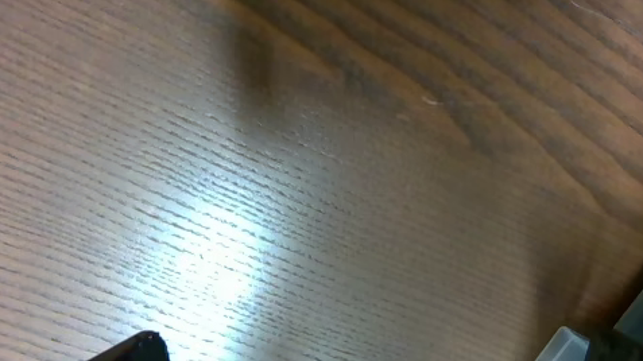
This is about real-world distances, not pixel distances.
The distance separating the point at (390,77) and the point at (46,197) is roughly 5.6 inches.
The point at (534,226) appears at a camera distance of 7.6 inches.
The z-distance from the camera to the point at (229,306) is 7.7 inches.
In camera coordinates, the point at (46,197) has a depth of 7.1 inches.
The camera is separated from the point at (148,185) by 7.1 inches.
